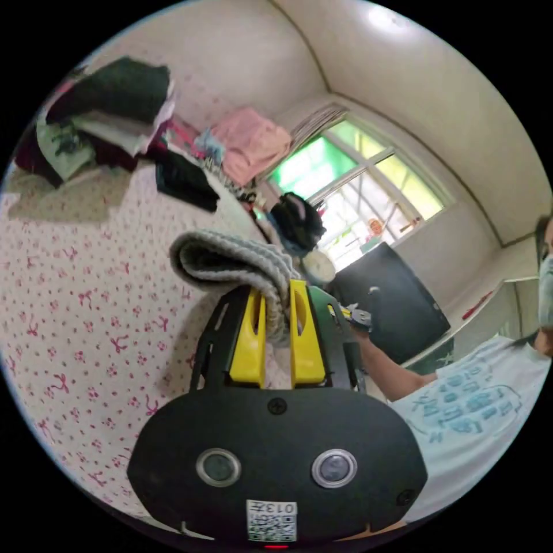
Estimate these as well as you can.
depth of the spot at pixel 315,201: 193 centimetres.
3D distance between the spot at pixel 319,181 and the spot at pixel 315,201: 44 centimetres.
less depth (the spot at pixel 215,201 vs the spot at pixel 353,143): The spot at pixel 215,201.
